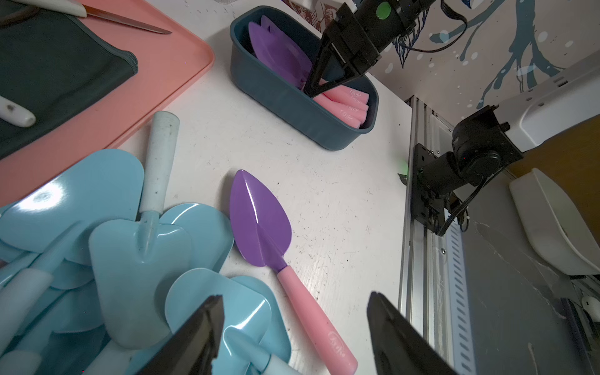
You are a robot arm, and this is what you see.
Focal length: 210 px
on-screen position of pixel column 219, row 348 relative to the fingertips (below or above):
below
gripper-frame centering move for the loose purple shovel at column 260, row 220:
left by 4 centimetres, then down by 5 centimetres
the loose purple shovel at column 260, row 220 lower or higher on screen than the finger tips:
higher
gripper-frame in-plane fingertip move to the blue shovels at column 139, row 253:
left by 12 centimetres, then down by 3 centimetres
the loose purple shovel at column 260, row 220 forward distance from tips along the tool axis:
12 centimetres
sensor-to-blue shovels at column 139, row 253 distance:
17 centimetres
